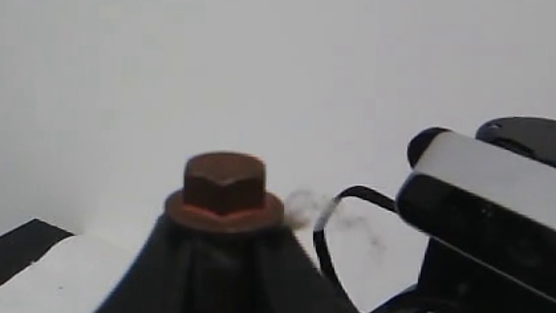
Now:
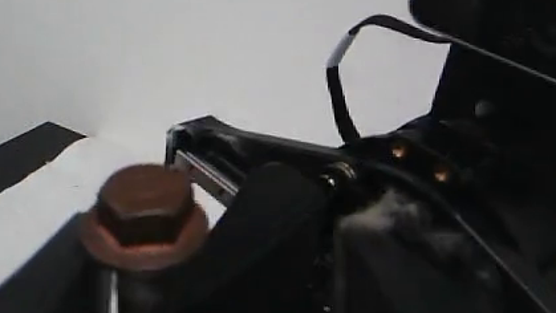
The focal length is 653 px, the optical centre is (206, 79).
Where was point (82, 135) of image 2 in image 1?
[69, 233]
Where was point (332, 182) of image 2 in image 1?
moved
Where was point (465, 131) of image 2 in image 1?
moved
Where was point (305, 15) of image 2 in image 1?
[288, 113]
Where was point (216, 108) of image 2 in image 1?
hidden
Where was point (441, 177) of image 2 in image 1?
moved
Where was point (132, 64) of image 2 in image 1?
[119, 161]
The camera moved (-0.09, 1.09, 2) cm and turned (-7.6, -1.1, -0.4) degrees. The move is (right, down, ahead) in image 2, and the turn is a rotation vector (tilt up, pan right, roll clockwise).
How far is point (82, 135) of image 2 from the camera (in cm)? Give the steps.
Same point in image 1: (69, 233)
Lens distortion: small
Without the rotation = (69, 233) rotated by (7.6, 1.1, 0.4) degrees = (84, 143)
Shift in y = 143 - 135 = 8 px, too small to triangulate
Depth ≈ 83.6 cm
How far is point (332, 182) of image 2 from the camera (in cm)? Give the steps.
Same point in image 1: it moved, so can't triangulate
Depth ≈ 16.9 cm
